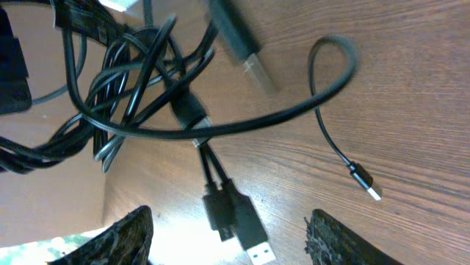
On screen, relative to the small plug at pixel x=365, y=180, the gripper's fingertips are lower.
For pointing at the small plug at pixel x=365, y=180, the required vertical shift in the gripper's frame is down.
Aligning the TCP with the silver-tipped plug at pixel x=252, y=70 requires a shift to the right.
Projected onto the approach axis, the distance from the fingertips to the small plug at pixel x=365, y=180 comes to 5.3 inches.
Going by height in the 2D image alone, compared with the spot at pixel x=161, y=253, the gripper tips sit higher.
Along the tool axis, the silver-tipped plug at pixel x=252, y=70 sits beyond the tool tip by 12.4 inches.
